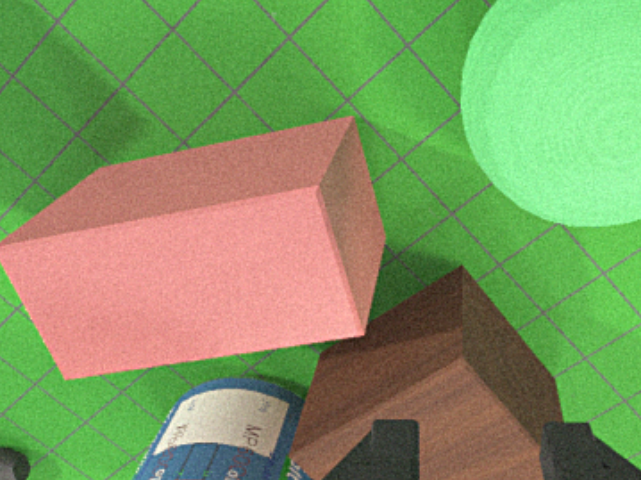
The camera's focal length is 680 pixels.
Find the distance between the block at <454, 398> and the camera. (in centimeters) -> 14.6
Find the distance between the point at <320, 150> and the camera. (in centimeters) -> 14.6
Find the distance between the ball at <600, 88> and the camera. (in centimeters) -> 10.4
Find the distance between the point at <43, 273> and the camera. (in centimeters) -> 14.4
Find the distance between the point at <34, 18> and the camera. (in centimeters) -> 17.1
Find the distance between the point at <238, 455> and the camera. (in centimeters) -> 17.6
